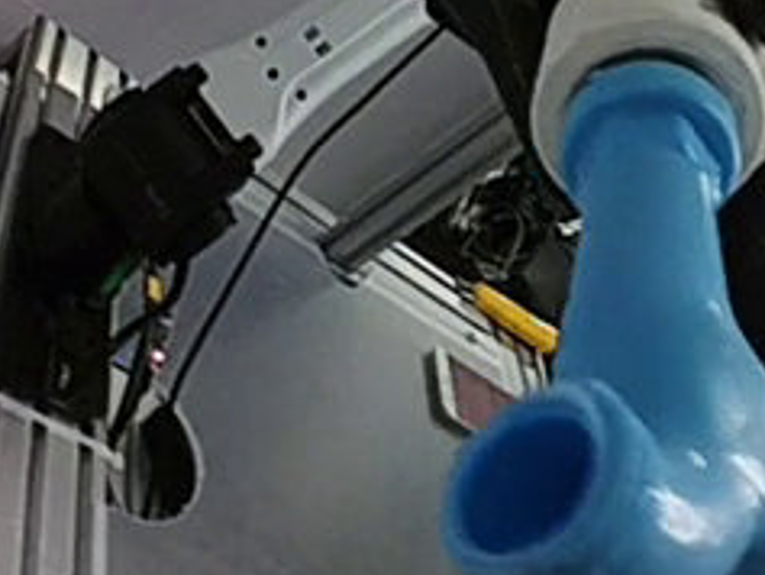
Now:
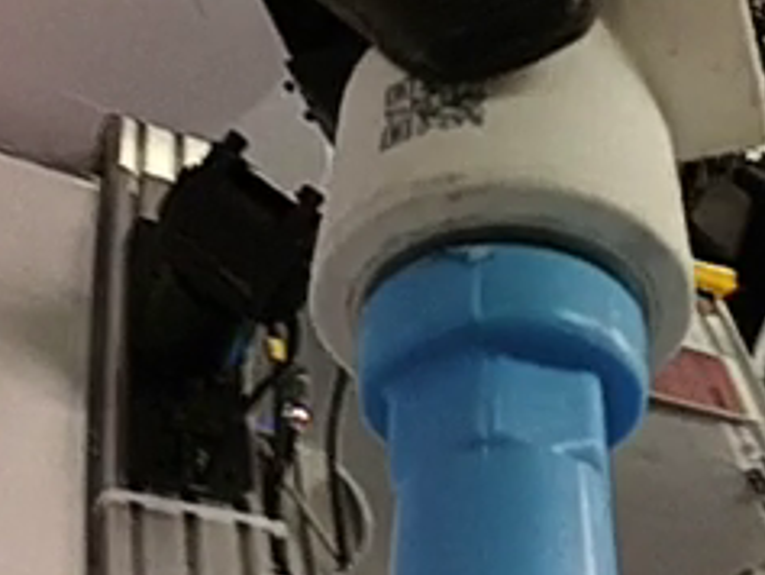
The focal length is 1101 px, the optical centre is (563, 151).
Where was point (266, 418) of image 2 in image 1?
[128, 353]
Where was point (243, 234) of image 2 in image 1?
[175, 162]
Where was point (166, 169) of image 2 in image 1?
[76, 85]
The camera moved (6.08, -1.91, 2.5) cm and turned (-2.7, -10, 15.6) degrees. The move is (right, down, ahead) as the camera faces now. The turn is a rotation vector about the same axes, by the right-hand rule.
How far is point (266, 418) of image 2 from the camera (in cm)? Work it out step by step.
Same point in image 1: (128, 353)
Lens distortion: too large to triangulate
Depth by eye ≈ 60.9 cm
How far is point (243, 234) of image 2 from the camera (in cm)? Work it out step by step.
Same point in image 1: (175, 162)
Lens distortion: too large to triangulate
Depth by eye ≈ 52.2 cm
